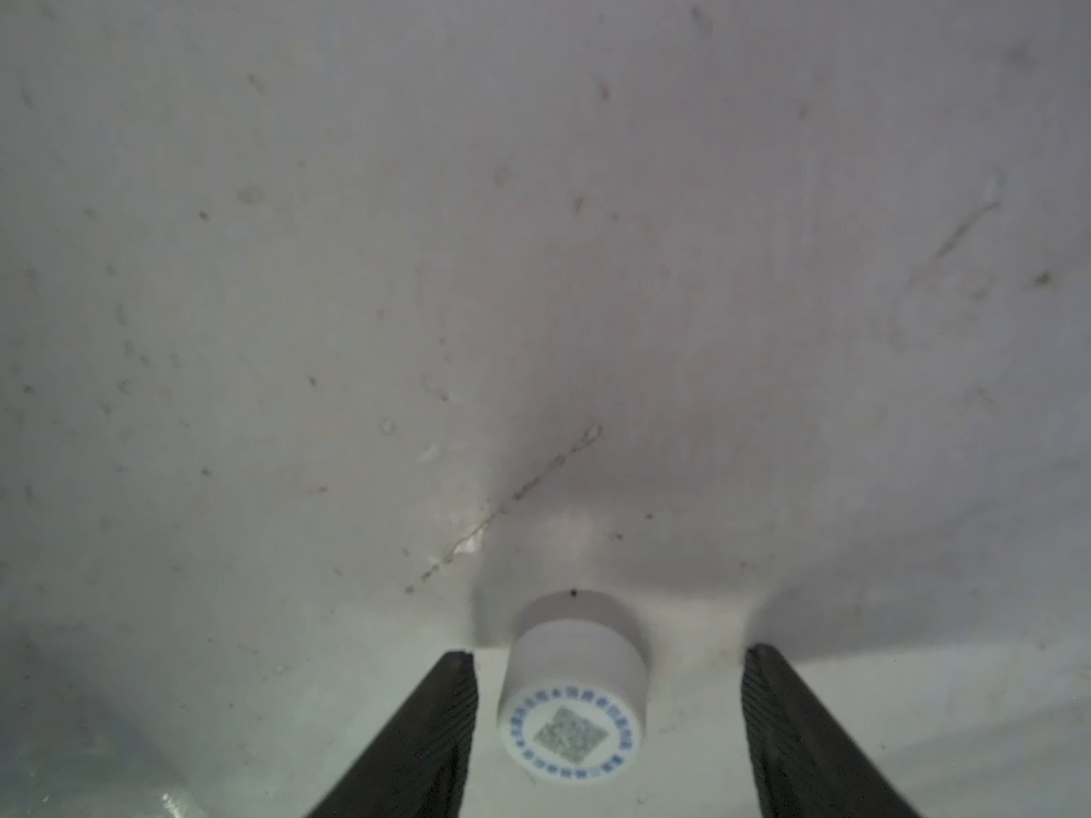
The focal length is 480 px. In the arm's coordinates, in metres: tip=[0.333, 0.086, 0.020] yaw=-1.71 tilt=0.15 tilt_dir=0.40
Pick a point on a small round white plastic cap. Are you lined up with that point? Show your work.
Small round white plastic cap: at (572, 704)
Where the gripper would land: (608, 675)
Gap right in the picture ≈ -0.006 m
Gap up in the picture ≈ -0.001 m
Picture right, in the arm's axes = (cos(yaw), sin(yaw)) = (cos(-1.71), sin(-1.71)) = (-0.139, -0.990)
Picture up, in the arm's axes = (-sin(yaw), cos(yaw)) = (0.990, -0.139)
Move = gap right × picture right + gap up × picture up = -0.006 × (-0.139, -0.990) + (-0.001) × (0.990, -0.139) = (0.000, 0.006) m
New position = tip + move = (0.333, 0.086) + (0.000, 0.006) = (0.333, 0.092) m
Distance to move = √(0.000² + 0.006²) = 0.006 m
Lined up (within 0.02 m)? 0.006 < 0.02, so yes
